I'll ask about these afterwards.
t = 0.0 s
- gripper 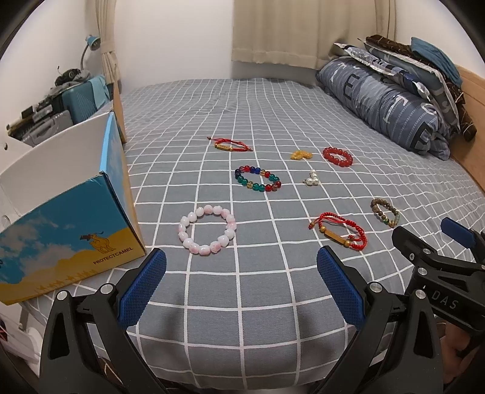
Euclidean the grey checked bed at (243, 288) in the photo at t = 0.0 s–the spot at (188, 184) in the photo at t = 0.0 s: 180 millimetres
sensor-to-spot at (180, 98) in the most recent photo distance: 822 millimetres
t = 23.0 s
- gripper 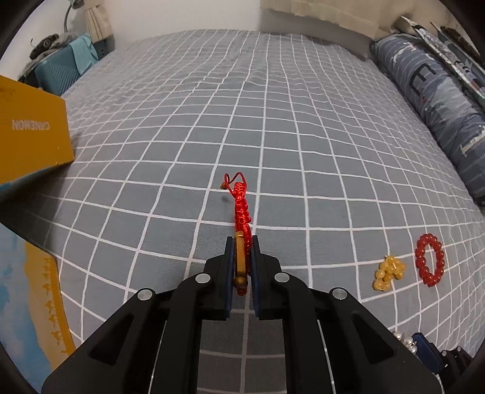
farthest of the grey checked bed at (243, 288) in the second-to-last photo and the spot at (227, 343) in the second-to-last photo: the grey checked bed at (243, 288) in the second-to-last photo
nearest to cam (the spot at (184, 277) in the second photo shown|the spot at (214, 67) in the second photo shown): the spot at (184, 277) in the second photo shown
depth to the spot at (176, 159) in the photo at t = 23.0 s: 206 millimetres
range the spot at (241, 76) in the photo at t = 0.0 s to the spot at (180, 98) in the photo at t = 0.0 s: 471 millimetres
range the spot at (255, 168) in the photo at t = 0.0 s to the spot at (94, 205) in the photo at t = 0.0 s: 243 millimetres
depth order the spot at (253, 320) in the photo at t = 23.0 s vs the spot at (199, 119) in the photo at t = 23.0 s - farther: the spot at (199, 119) in the photo at t = 23.0 s
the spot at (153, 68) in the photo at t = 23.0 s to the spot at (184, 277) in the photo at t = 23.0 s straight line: 616 millimetres
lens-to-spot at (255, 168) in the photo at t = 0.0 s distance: 306 millimetres
